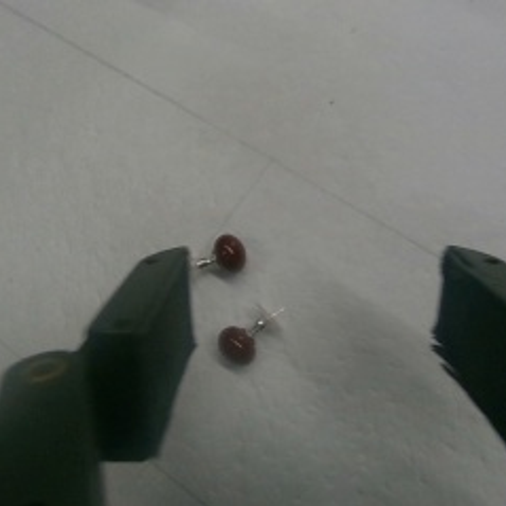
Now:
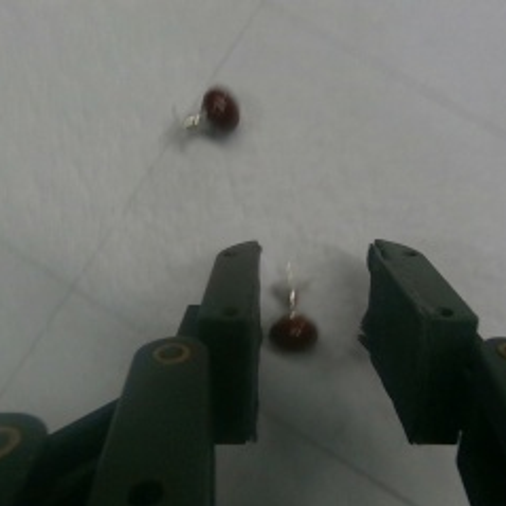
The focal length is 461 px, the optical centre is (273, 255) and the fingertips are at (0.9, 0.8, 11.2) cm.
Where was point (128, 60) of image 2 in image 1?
[152, 204]
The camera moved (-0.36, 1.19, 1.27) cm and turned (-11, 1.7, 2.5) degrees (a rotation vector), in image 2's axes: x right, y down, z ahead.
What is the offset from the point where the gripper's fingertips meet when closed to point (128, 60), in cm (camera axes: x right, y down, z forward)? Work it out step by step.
Same point in image 1: (152, 204)
Lens distortion: small
With the camera's turn undone = (152, 204) rotated by (11, -1.7, -2.5) degrees = (128, 116)
Shift in y = 116 - 60 = 56 px
Pixels from centre = 116 - 255 = -139 px
Depth = (focal length * move down - pixels from centre * move ahead) / shift = (461 * 1.19 - (-139) * 1.27) / 56 = (548.59 - (-176.53)) / 56 = 725.12 / 56 = 12.9 cm
Right of the camera = (x - centre x) * depth / focal length = (128 - 273) * 12.9 / 461 = -4.1 cm
Down from the camera = (y - centre y) * depth / focal length = (60 - 255) * 12.9 / 461 = -5.5 cm
Offset = (right, down, depth) - fingertips = (-4.1, -5.5, 12.9) - (0.9, 0.8, 11.2) = (-5.0, -6.3, 1.7) cm
Between the fingers? no
